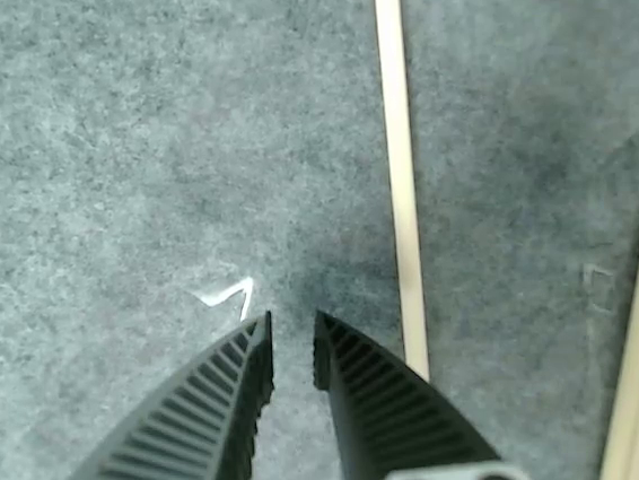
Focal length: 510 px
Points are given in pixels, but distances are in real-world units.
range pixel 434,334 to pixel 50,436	11.3 cm
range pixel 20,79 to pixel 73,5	2.3 cm
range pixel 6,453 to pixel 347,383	11.2 cm
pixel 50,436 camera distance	14.5 cm
